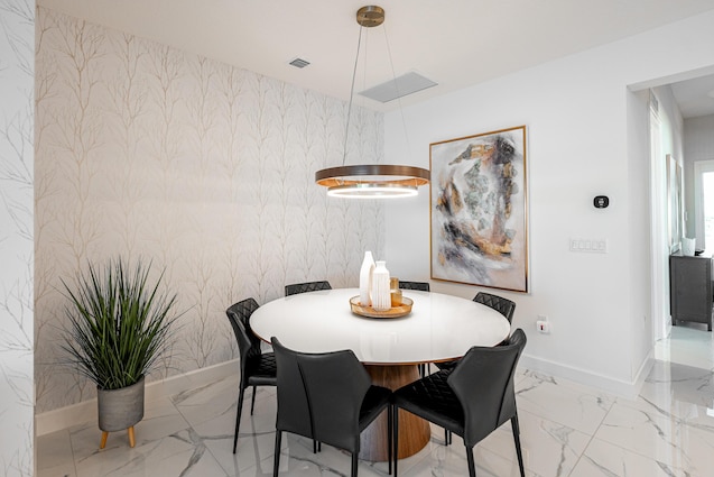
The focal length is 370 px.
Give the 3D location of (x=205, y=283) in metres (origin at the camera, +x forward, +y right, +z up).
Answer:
(3.06, -1.26, -0.37)

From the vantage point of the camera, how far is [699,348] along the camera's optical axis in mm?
3747

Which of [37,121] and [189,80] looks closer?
[37,121]

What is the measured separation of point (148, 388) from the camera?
277 centimetres

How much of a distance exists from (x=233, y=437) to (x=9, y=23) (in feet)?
7.54

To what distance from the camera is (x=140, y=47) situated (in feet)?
8.84

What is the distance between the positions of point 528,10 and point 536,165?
1.28 meters

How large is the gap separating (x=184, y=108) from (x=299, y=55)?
1.01 metres

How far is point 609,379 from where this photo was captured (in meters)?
2.86

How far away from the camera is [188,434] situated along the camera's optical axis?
2.31 m

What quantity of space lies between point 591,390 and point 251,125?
11.8ft

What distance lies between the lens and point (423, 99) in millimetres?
4030

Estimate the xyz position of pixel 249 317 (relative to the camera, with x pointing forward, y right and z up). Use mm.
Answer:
(2495, -729, -531)

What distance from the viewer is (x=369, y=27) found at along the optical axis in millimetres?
2517

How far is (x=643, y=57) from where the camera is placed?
2.66m

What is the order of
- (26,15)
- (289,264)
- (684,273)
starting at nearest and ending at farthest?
1. (26,15)
2. (289,264)
3. (684,273)

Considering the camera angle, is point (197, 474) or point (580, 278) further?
point (580, 278)

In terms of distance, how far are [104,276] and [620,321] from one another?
3.79 metres

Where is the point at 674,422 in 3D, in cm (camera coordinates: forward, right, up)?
(241, 208, -120)

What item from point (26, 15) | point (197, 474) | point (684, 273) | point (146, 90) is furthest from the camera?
point (684, 273)

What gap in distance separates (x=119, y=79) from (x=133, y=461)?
2.47m

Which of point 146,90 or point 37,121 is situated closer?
point 37,121

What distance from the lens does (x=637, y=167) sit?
3.01 meters
